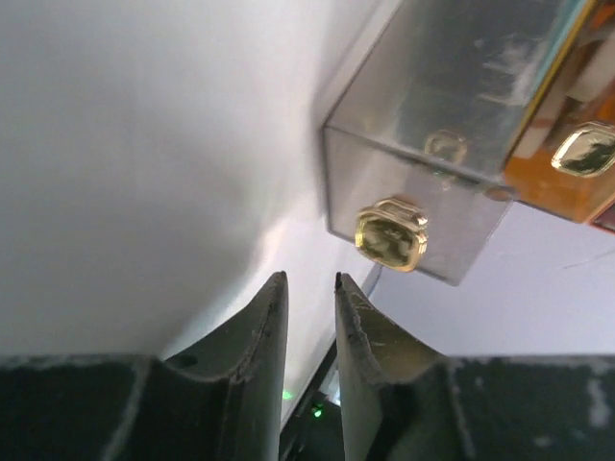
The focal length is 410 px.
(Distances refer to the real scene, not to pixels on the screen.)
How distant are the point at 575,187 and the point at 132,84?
0.278 m

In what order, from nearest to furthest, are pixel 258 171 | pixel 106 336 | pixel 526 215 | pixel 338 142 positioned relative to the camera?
pixel 106 336
pixel 258 171
pixel 338 142
pixel 526 215

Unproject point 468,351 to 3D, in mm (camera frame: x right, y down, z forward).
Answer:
(256, 192, 649)

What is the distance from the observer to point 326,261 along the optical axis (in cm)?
23.4

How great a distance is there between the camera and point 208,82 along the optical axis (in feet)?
0.253

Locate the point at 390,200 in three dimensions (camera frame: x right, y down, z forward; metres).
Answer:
(0.030, -0.011, 0.147)

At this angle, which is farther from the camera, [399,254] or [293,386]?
[293,386]

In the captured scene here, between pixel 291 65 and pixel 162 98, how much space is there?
0.153ft

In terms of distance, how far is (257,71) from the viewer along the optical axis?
9.1 centimetres

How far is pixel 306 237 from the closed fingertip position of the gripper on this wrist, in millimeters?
28

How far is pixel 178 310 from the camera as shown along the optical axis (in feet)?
0.329

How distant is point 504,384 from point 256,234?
97 millimetres

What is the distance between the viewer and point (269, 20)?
88 millimetres

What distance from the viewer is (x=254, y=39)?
0.281ft

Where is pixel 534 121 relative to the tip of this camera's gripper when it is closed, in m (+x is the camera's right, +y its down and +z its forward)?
(0.126, -0.079, 0.079)

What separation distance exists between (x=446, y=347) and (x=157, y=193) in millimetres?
667

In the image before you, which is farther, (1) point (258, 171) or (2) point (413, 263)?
(2) point (413, 263)

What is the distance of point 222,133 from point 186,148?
11mm

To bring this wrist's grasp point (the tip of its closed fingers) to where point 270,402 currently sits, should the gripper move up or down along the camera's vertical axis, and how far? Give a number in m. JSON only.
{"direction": "down", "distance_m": 0.026}

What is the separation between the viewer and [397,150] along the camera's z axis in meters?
0.133

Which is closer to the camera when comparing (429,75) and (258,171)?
(258,171)

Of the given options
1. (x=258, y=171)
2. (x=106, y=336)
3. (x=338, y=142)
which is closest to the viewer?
(x=106, y=336)

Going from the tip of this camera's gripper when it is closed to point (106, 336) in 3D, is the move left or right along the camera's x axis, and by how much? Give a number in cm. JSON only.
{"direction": "left", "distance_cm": 3.9}

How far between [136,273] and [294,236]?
0.274 ft

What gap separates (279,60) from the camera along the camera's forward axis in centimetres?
9.9

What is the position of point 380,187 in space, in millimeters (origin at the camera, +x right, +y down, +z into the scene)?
(26, -15, 146)

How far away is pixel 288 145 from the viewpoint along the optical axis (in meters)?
0.122
